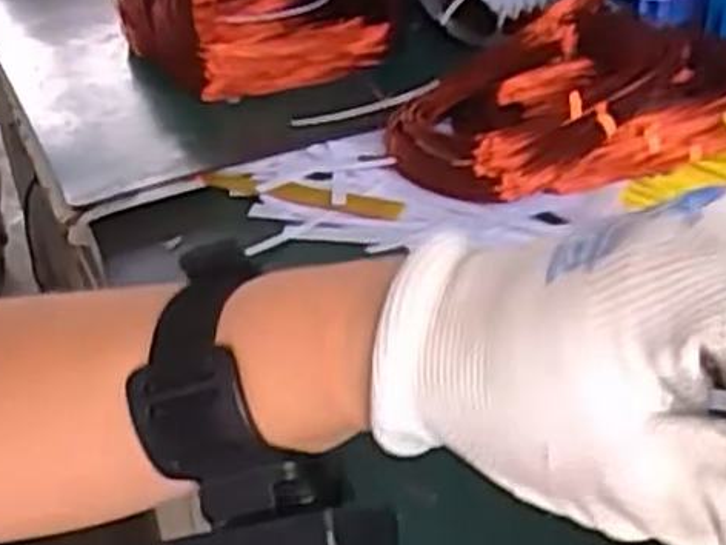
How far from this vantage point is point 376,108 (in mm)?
695

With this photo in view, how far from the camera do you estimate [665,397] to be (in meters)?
0.207

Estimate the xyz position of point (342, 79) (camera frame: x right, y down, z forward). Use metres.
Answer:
(-0.016, -0.135, 0.736)

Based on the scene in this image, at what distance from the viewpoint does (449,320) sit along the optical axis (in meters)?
0.237

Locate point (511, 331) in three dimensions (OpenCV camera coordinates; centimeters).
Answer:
(3.1, 1.3, 22.1)

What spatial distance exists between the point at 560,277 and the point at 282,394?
0.288 feet

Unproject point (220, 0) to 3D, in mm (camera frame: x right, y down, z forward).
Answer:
(-109, -204, 786)

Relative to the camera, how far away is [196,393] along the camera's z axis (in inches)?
10.57

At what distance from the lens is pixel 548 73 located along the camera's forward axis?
67.2cm

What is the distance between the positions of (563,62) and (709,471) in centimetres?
50.8

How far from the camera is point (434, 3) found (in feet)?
2.369

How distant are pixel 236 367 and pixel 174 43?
0.526m

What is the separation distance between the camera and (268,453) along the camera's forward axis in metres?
0.279

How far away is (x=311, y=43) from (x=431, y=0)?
0.087 metres

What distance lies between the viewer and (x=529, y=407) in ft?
0.698

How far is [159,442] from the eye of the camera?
0.275 m
